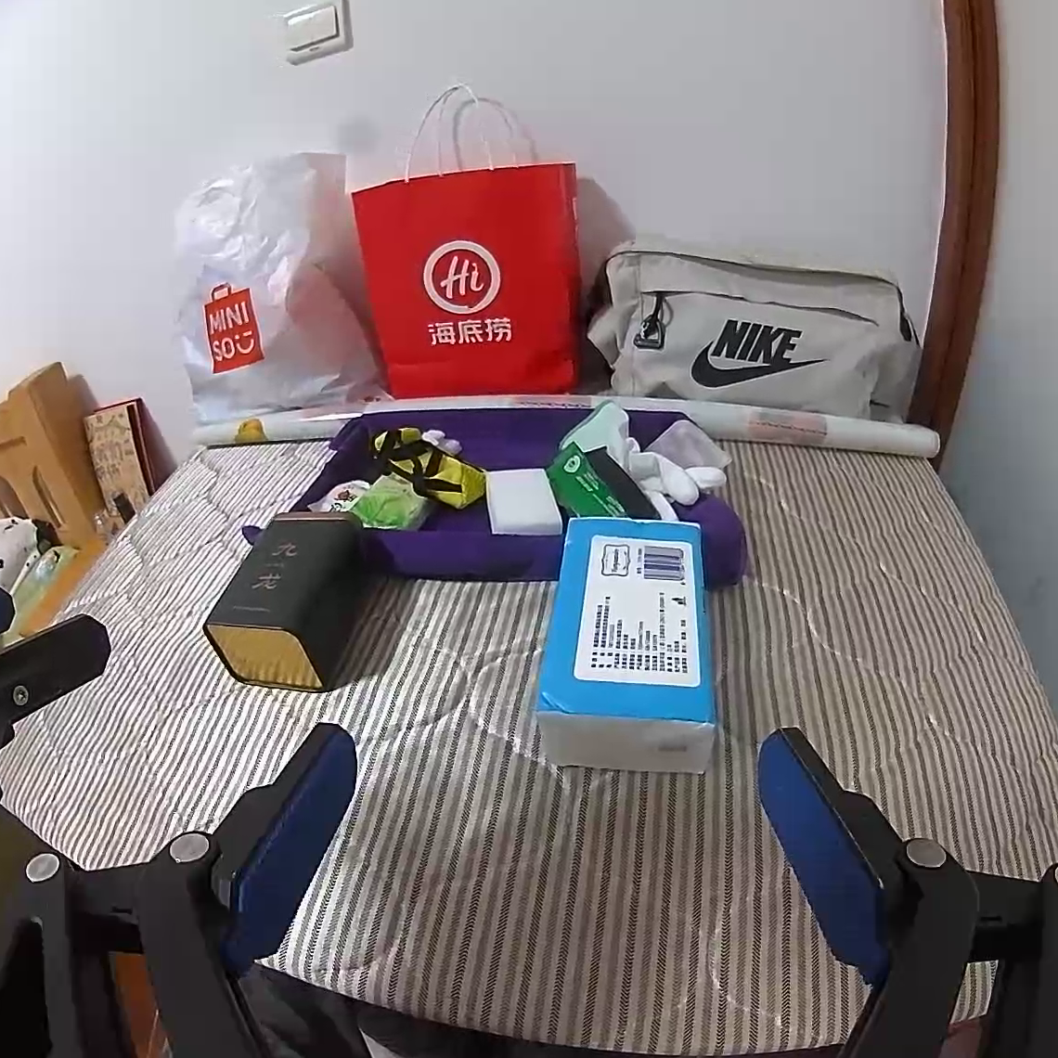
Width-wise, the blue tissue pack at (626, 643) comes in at 9 centimetres.
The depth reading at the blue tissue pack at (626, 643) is 30 centimetres.
